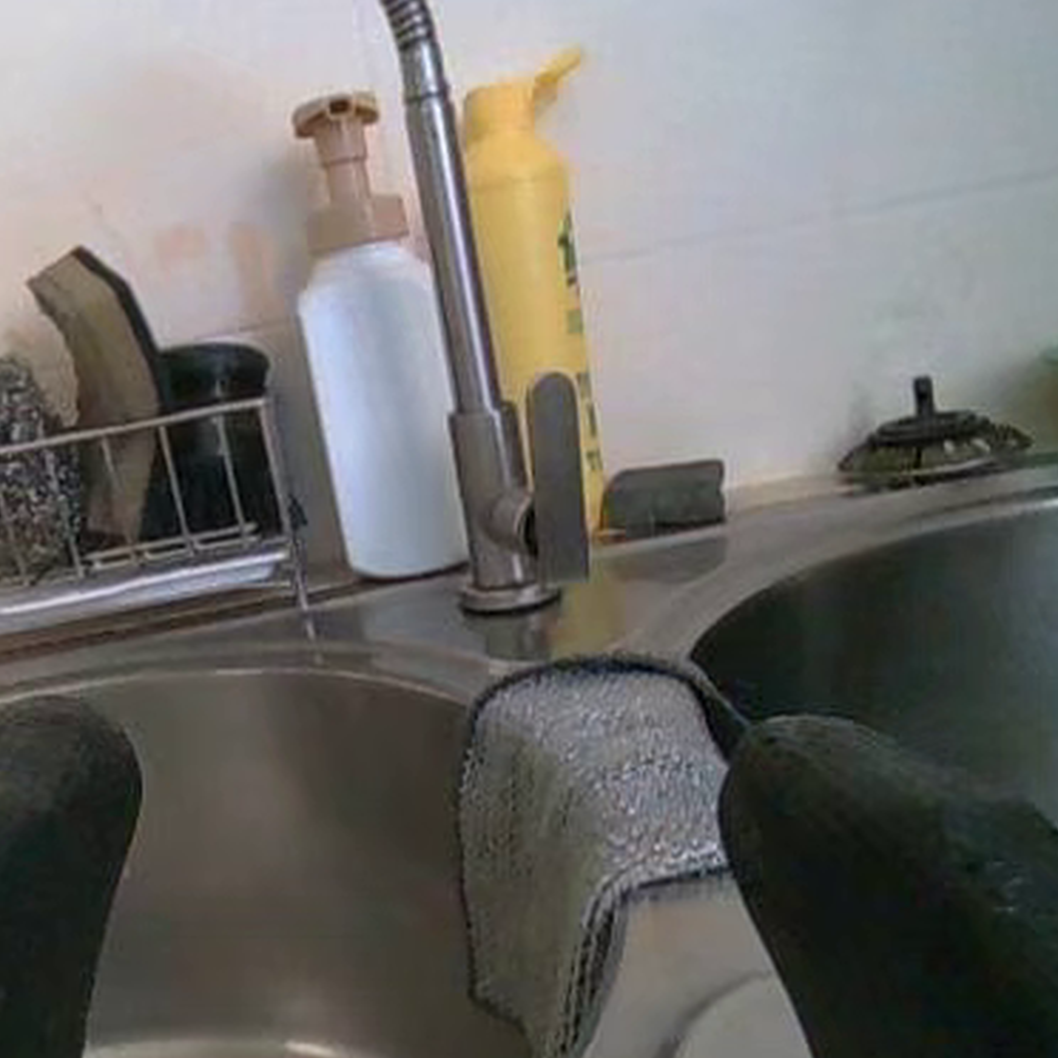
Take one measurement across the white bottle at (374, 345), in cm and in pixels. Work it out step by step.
Real span ≈ 19.2 cm
Edge pixels: (328, 99), (418, 574)
Span in pixels = √((418 − 328)² + (574 − 99)²) = 483 px
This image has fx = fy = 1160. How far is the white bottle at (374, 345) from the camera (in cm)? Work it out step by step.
Depth = focal length × real span ÷ span in pixels = 1160 × 19.2 ÷ 483 = 46.1 cm
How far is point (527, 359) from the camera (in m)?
0.478
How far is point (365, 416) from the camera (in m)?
0.471
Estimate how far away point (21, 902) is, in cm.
7.4
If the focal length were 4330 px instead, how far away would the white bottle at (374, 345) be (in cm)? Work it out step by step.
Depth = focal length × real span ÷ span in pixels = 4330 × 19.2 ÷ 483 = 172.1 cm
